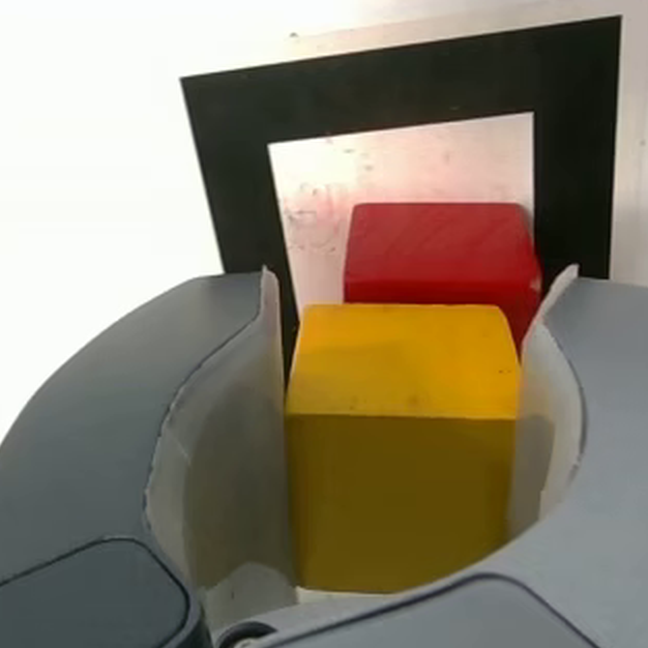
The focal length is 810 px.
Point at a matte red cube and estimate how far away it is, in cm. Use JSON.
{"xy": [415, 251], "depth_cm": 17.6}
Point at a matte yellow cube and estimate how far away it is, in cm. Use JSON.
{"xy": [400, 415], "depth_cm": 12.3}
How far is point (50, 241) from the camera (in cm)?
21.9
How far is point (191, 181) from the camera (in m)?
0.203
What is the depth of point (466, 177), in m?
0.193
